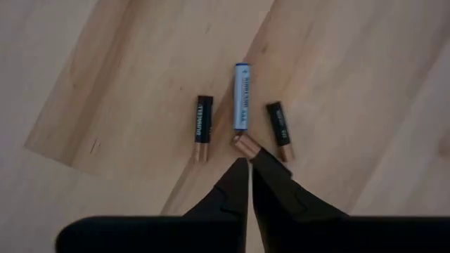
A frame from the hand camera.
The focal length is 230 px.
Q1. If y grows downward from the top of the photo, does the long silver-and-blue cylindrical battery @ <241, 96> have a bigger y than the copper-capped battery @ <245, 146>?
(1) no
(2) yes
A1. 1

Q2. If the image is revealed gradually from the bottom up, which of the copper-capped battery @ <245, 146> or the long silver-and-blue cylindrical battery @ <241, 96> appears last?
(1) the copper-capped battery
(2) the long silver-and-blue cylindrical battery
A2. 2

